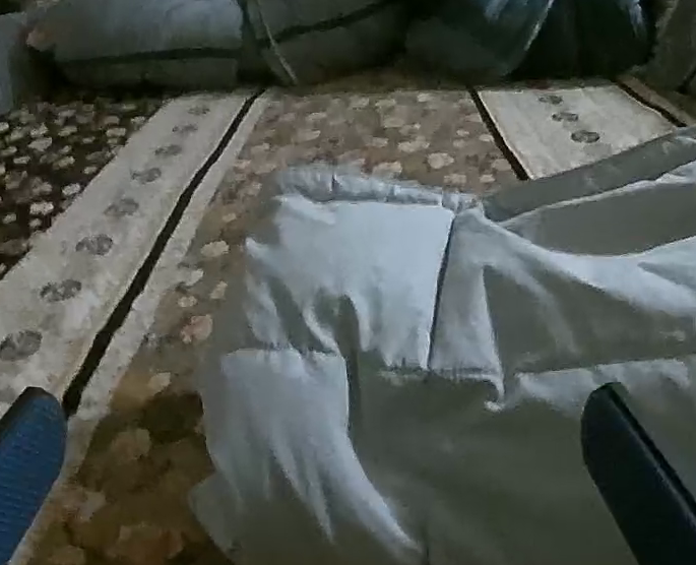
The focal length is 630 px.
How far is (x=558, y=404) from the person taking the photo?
240mm

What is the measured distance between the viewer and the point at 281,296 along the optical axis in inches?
11.38

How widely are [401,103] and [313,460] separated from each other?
2.933 ft

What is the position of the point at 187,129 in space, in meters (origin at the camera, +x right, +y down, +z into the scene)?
(-0.273, -0.258, 1.025)

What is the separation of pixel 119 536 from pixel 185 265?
0.34 meters

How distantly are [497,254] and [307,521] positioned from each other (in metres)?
0.15

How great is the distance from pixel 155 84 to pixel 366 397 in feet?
3.94

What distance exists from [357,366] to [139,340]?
0.982 ft

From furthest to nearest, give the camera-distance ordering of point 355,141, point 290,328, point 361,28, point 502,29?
point 361,28 > point 502,29 > point 355,141 > point 290,328

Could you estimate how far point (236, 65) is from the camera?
1240 mm

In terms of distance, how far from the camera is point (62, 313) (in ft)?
1.81

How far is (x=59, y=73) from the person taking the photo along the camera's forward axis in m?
1.37

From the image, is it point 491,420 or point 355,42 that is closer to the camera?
point 491,420

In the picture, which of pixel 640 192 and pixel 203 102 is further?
pixel 203 102

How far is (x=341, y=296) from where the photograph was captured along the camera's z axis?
0.928 ft

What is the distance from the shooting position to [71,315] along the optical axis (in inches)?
21.68

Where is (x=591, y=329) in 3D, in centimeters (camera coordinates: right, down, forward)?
(10.3, 2.1, 25.2)

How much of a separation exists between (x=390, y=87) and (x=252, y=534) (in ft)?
3.41

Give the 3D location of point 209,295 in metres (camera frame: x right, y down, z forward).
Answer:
(-0.127, 0.013, 0.572)

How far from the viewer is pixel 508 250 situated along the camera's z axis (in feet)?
0.97

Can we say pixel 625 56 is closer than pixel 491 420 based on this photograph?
No

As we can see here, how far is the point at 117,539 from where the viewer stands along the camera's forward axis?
321 millimetres

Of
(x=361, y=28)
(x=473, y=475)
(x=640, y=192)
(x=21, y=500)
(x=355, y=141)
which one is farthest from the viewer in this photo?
(x=361, y=28)
